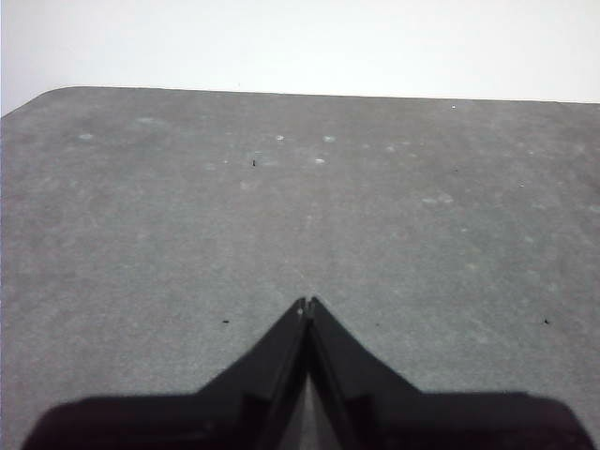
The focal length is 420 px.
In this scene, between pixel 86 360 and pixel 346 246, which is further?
pixel 346 246

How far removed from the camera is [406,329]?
0.942 ft

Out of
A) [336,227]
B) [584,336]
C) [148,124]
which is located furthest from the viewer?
[148,124]

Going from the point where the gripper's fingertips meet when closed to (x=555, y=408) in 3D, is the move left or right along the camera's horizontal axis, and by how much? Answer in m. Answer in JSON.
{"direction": "right", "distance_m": 0.032}

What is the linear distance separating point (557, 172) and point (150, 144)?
48.9cm

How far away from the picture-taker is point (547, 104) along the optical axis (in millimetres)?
735

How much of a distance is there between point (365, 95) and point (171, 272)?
530 mm

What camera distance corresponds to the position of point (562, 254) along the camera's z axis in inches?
14.42

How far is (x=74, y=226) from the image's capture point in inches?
14.52

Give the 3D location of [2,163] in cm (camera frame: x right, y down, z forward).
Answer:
(-32.9, -6.8, 46.2)

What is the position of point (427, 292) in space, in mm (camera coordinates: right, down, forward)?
(90, 50, 319)

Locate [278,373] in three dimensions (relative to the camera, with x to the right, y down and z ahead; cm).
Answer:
(-0.6, 3.0, 8.5)

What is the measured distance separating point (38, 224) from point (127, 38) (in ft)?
1.386

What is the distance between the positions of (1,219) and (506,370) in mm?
414

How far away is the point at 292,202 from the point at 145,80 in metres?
0.434

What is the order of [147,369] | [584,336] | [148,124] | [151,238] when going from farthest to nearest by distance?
[148,124] → [151,238] → [584,336] → [147,369]

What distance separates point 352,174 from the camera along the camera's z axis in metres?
0.481

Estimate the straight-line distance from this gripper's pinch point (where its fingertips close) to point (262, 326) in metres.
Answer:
0.158

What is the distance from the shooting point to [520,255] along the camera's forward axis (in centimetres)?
36.4

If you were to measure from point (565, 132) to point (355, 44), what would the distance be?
0.344m

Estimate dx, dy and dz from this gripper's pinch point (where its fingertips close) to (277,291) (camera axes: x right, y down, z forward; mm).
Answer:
(-21, 21, 180)

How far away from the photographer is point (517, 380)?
25.7 cm

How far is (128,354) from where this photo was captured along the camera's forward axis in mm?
259

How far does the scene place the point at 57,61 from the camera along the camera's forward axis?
2.239 feet

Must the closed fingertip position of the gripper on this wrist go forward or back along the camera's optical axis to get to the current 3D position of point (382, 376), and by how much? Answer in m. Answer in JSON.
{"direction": "back", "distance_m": 0.048}

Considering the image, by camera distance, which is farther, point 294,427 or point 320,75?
point 320,75

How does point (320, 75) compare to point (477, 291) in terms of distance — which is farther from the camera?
point (320, 75)
